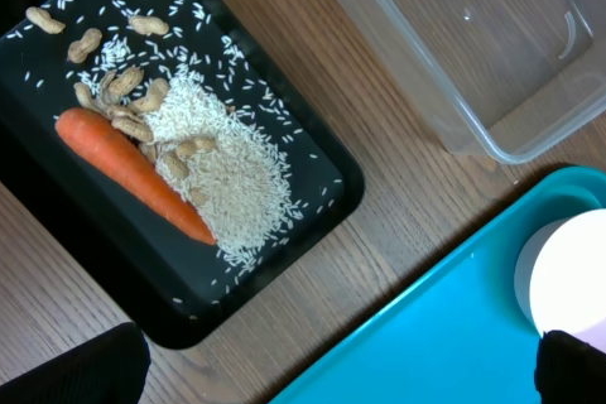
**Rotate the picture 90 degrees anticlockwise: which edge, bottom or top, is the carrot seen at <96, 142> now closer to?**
bottom

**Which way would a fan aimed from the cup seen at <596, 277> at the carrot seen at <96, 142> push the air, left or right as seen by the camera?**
left

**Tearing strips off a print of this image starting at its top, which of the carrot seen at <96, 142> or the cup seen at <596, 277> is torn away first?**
the carrot

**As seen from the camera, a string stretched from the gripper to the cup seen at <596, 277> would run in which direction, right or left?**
right

